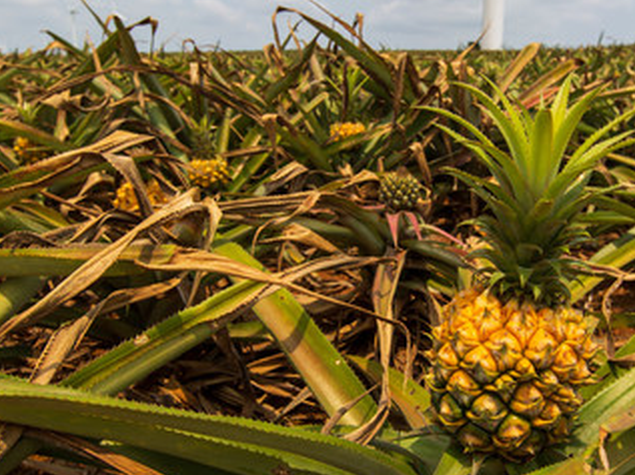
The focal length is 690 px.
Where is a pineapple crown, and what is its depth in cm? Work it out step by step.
Location: (531, 187)
Edges: (523, 295), (565, 83)
Size in pixels = sqrt((565 - 523)^2 + (295 - 83)^2) = 216 px
Physical size: about 16.6 cm
Distance from the camera = focal length * physical size / size in pixels = 690 * 16.6 / 216 = 53.0 cm
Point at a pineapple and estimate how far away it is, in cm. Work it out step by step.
Location: (519, 287)
Edges: (499, 455), (563, 87)
Size in pixels = sqrt((563 - 499)^2 + (455 - 87)^2) = 374 px
Physical size: about 28.1 cm
Distance from the camera = focal length * physical size / size in pixels = 690 * 28.1 / 374 = 51.8 cm
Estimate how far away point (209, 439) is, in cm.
45.6
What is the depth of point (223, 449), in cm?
46.5
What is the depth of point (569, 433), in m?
0.549
